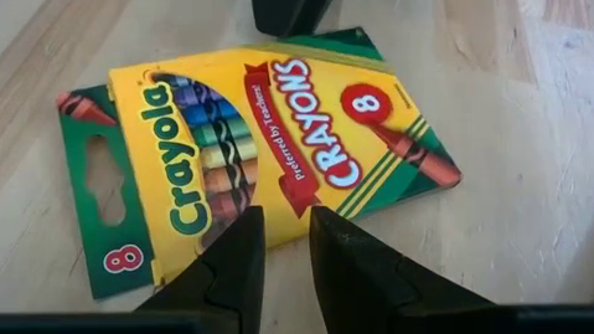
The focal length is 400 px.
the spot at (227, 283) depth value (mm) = 66
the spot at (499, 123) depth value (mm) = 162
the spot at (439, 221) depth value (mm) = 134
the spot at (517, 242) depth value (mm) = 135
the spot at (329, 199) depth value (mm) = 118
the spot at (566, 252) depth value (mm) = 136
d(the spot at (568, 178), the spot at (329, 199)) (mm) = 94
